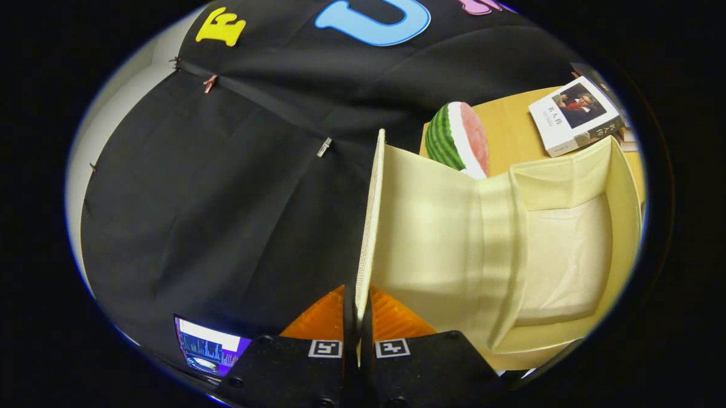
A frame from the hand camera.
Depth of the point at <221, 141> from the viewer?
[A] 64.4 centimetres [B] 30.2 centimetres
[A] 64.4 centimetres
what's the real distance the watermelon-slice toy at <458, 139> to the wooden table at <512, 132>
[A] 20.5 centimetres [B] 31.5 centimetres
[A] 20.5 centimetres
what is distance of the point at <315, 323> to the camera
[A] 17.5 centimetres [B] 8.9 centimetres [C] 4.5 centimetres
[B] 8.9 centimetres
How distant is the point at <404, 93> from the point at <221, 141>?
[A] 75.5 centimetres [B] 137.1 centimetres
[A] 75.5 centimetres
